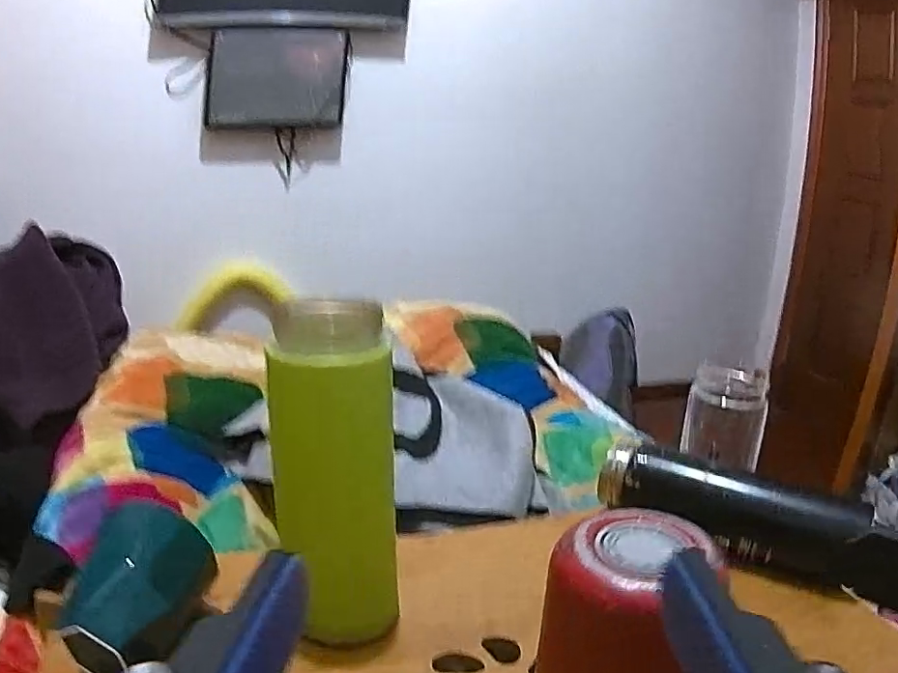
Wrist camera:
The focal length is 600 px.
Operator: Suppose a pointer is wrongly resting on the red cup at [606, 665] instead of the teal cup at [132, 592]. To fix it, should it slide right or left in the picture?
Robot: left
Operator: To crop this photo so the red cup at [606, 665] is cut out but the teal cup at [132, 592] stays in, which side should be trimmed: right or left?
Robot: right
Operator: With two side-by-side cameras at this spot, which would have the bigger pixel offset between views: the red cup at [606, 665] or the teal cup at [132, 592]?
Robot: the red cup
